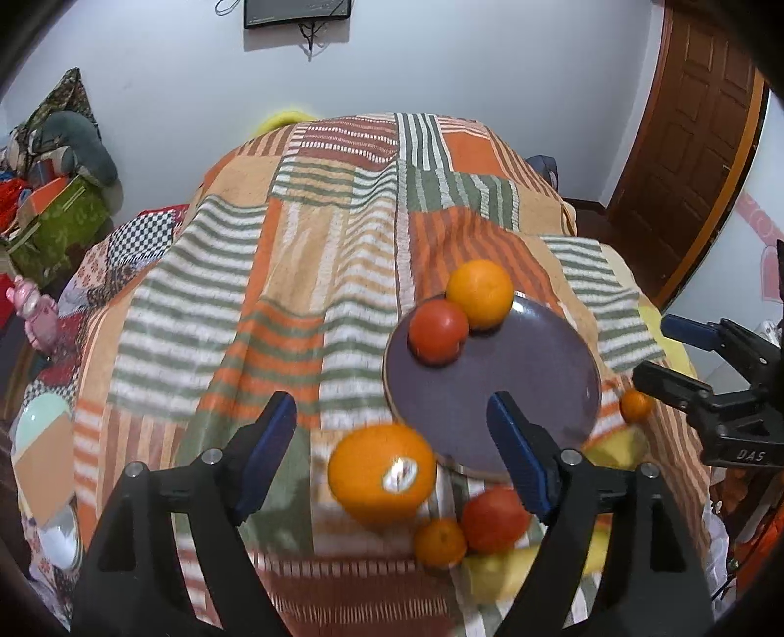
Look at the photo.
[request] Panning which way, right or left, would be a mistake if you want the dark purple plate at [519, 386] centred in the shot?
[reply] left
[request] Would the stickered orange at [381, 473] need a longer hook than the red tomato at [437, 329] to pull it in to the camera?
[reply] no
